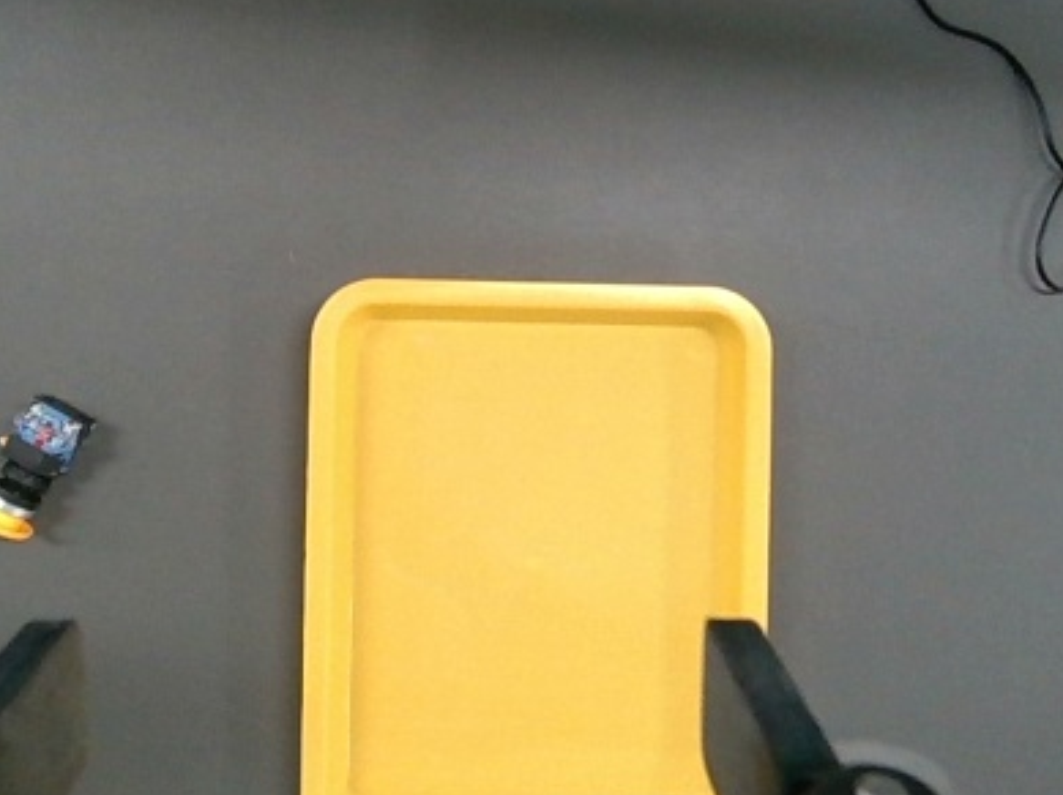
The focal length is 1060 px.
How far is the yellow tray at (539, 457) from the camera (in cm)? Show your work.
True size ≈ 26.3 cm
Opposite edges: (308, 570), (767, 581)
Size in the image = √((767 − 308)² + (581 − 570)²) = 459 px
Depth = focal length × true size ÷ size in the image = 1060 × 26.3 ÷ 459 = 60.7 cm
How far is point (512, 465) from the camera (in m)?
0.629
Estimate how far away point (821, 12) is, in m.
0.645
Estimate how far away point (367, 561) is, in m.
0.625
